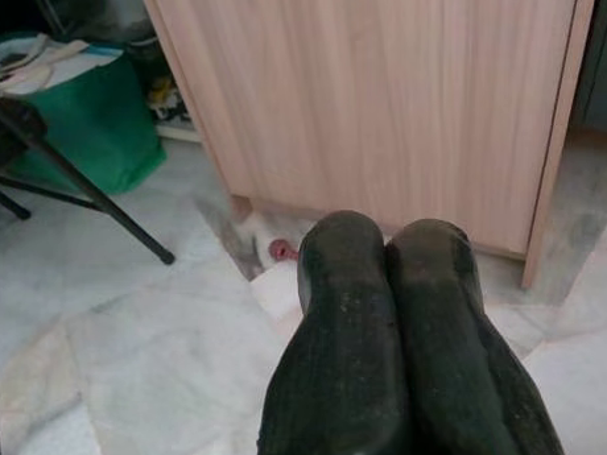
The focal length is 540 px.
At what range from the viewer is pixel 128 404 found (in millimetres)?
876

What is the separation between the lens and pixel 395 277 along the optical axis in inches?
3.13

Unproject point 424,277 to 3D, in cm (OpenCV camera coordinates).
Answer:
(1.7, 0.7, 7.4)

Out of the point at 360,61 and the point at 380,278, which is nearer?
the point at 380,278

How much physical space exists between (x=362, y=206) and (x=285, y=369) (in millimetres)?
846

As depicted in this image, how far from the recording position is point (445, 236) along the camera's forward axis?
0.288ft

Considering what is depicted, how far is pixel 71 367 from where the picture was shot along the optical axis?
37.21 inches

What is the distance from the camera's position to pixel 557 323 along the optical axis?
2.722 ft

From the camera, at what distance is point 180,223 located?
1.142 metres

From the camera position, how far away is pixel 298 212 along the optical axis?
3.366 ft

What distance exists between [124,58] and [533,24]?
87.9 cm

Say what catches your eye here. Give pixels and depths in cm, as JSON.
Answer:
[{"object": "wooden cabinet", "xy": [367, 60], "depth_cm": 68.7}]

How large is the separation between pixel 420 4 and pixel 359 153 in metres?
0.265

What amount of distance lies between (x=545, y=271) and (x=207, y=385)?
1.959 ft

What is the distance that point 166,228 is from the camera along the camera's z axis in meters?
1.137

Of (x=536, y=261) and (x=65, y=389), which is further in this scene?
(x=65, y=389)

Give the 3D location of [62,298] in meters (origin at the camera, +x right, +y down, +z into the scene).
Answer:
(-0.458, 0.136, 1.058)

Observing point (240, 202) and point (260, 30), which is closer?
point (260, 30)
